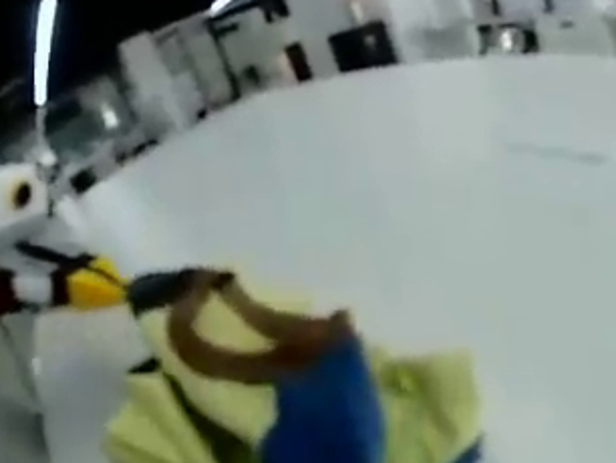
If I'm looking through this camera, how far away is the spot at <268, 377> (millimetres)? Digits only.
214

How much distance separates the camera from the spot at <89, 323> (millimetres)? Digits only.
499

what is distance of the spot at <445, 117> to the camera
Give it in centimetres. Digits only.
61

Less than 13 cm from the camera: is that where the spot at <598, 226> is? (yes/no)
no

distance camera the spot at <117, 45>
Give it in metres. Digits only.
4.97

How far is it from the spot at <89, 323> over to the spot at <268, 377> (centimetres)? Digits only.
40

